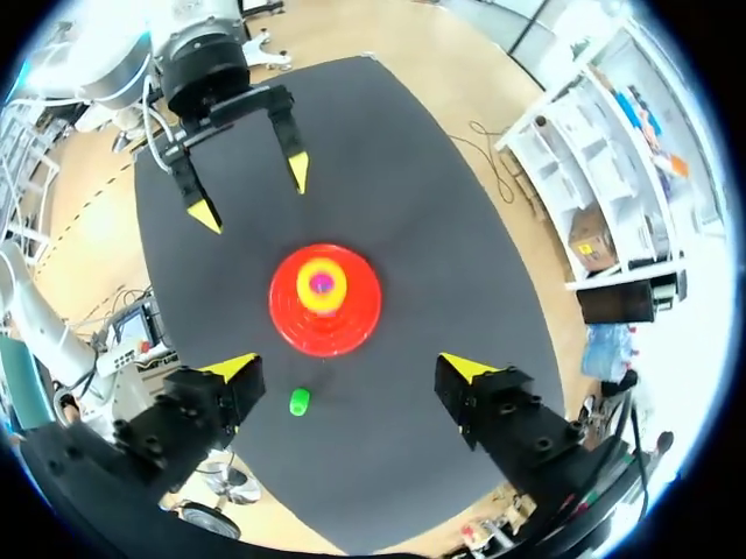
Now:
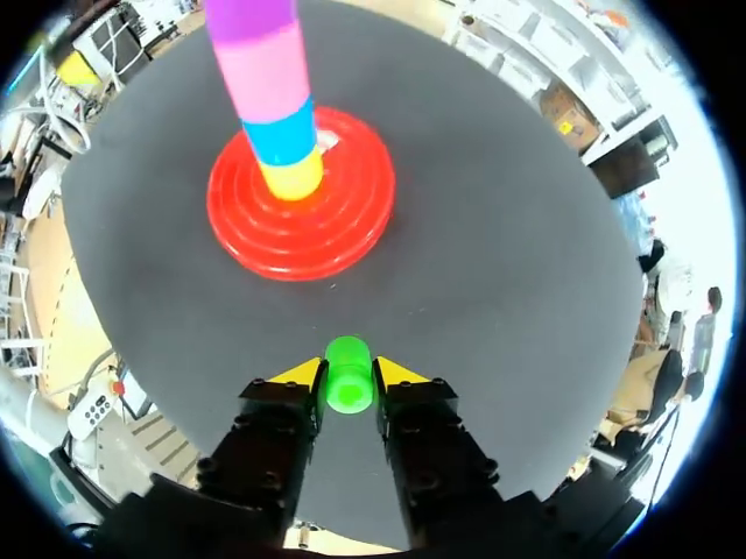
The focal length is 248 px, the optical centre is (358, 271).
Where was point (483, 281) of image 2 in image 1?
[408, 388]
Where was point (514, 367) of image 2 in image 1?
[409, 437]
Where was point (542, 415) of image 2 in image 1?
[420, 472]
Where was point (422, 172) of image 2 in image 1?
[401, 318]
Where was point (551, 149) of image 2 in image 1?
[514, 314]
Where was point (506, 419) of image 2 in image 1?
[394, 463]
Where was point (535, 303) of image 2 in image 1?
[438, 409]
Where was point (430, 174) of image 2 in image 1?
[406, 320]
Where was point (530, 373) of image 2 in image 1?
[419, 445]
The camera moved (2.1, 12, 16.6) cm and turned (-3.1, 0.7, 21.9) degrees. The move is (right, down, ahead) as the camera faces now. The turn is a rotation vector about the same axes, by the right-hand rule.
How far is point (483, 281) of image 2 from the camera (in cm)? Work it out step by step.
Same point in image 1: (408, 388)
Lens distortion: too large to triangulate
Depth by eye ≈ 21.3 cm
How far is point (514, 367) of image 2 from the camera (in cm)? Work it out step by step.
Same point in image 1: (409, 437)
Lens distortion: too large to triangulate
Depth by eye ≈ 20.5 cm
